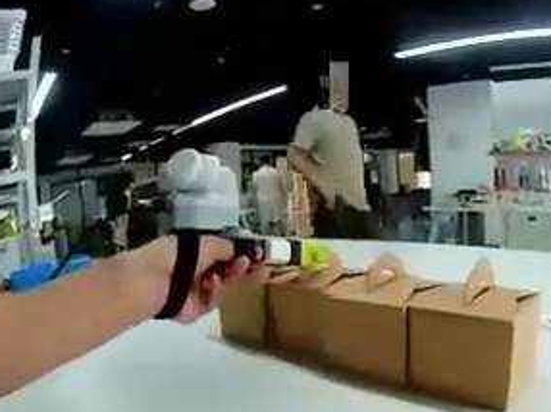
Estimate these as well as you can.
depth reading for point (214,64)	14.8 ft
depth to point (135,153)	18.4 ft
distance camera to point (397,178)	17.2 ft
